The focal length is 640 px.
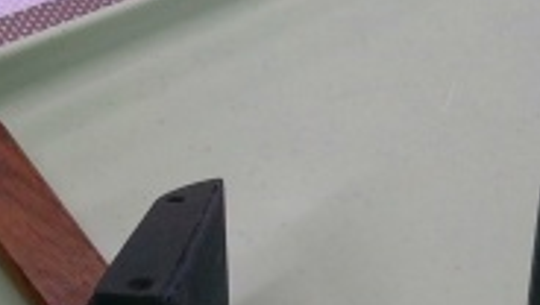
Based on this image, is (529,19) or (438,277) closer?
(438,277)

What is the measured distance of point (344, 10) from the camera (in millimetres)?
200

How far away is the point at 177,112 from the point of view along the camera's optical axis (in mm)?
160

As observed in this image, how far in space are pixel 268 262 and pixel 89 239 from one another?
0.039 metres

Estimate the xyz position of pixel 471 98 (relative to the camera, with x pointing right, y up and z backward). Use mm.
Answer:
(61, 16, -192)

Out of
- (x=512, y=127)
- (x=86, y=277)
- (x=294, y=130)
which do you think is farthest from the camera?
(x=512, y=127)

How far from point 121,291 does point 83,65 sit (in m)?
0.099

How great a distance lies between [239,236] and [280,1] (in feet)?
0.268

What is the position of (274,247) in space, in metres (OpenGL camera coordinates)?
(0.001, -0.022, -0.144)

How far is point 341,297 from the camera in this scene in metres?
0.140

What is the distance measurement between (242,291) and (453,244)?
0.186ft

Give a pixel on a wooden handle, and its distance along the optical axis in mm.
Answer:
(10,215), 121 mm

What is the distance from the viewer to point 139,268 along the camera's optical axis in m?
0.075

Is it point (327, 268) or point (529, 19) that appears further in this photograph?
point (529, 19)

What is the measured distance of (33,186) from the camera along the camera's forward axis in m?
0.126

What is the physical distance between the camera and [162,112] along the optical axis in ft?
0.522

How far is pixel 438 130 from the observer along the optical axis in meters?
0.180

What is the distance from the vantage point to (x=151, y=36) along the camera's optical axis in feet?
0.555
